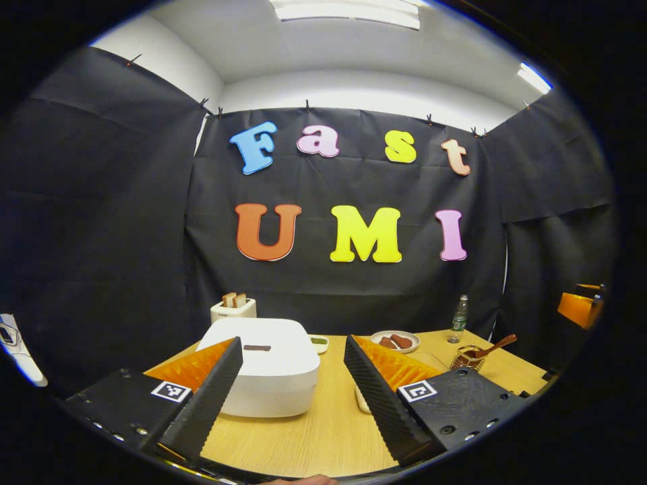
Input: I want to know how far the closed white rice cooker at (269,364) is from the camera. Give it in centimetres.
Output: 29.5 cm.
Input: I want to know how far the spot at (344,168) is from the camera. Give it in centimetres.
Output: 103.0 cm.
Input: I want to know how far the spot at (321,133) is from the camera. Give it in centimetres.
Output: 103.5 cm.
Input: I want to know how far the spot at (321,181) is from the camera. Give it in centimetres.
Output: 102.2 cm.
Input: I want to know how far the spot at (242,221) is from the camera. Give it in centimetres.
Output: 97.7 cm.
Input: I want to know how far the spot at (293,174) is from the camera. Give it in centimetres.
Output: 101.7 cm.
